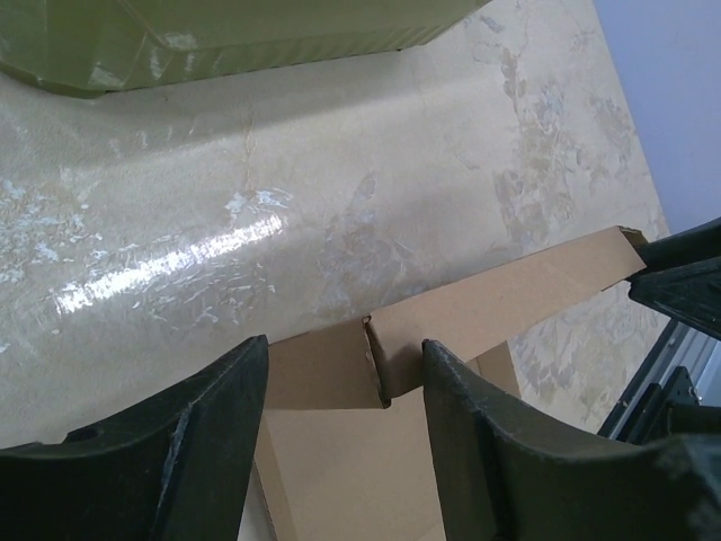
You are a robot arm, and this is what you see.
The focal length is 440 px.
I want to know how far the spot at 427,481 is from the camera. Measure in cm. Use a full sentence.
From the viewpoint of this photo, the spot at 427,481 is 31.8 cm away.
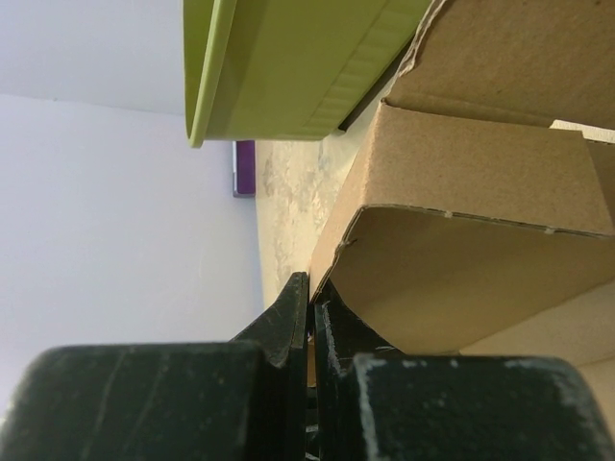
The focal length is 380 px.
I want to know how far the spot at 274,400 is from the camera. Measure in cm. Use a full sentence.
From the viewpoint of this photo, the spot at 274,400 is 4.9 cm away.
